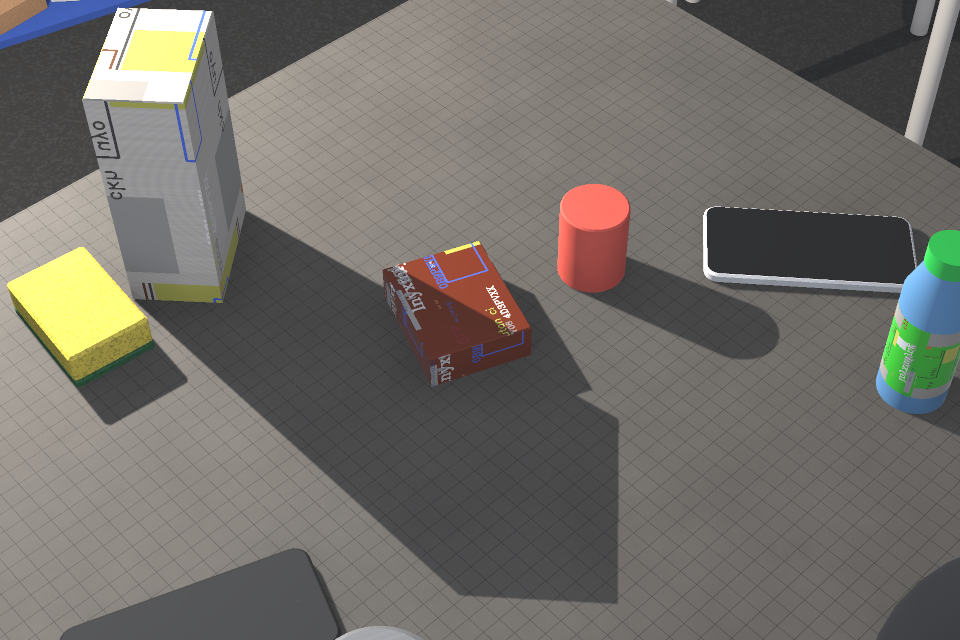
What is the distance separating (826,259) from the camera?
1031 millimetres

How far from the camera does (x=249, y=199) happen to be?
1.088m

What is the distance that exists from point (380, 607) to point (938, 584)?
31.4 cm

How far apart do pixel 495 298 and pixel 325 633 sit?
25.7 centimetres

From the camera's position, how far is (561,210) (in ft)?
3.256

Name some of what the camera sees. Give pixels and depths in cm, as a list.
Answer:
- sponge [80, 316]: 97.1 cm
- cylinder [593, 237]: 98.3 cm

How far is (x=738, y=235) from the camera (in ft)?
3.436

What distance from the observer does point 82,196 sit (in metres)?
1.091

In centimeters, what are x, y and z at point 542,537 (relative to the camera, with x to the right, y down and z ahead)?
(3.7, 12.8, 88.7)

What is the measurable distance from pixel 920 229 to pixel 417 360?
37.2cm

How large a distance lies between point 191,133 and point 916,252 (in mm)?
501

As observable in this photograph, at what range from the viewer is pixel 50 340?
962 mm

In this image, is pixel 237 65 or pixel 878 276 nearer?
pixel 878 276

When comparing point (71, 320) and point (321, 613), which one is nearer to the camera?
point (321, 613)

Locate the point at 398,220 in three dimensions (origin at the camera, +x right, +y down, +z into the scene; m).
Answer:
(-0.058, -0.071, 1.072)

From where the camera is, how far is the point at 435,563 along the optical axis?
2.872 ft

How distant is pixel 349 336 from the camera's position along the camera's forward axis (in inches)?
39.23
